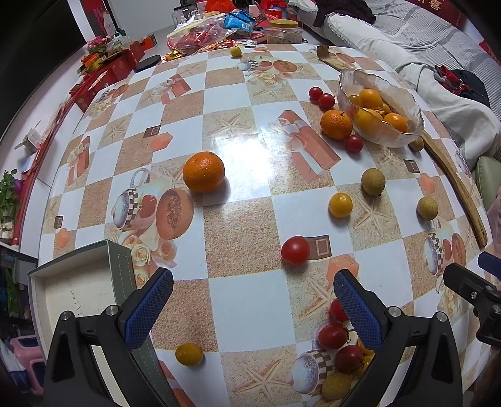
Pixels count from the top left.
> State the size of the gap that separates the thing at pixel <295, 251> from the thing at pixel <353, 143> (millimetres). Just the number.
115
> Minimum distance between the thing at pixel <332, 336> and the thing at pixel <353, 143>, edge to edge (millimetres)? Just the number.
169
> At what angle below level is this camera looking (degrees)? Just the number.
66
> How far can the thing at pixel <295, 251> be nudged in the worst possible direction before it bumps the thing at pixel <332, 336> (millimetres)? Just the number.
55
